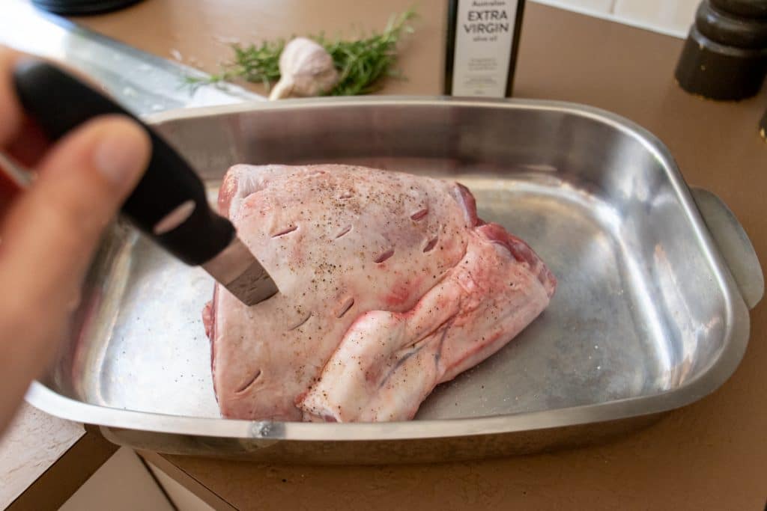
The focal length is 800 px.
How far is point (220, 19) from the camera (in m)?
0.765
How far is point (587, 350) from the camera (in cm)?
49.3
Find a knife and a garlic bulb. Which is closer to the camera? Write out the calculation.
Knife: pixel (156, 189), depth ≈ 30.5 cm
Garlic bulb: pixel (305, 70), depth ≈ 62.3 cm
Depths: 30.5 < 62.3
Closer to the camera: knife
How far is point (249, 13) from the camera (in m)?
0.772
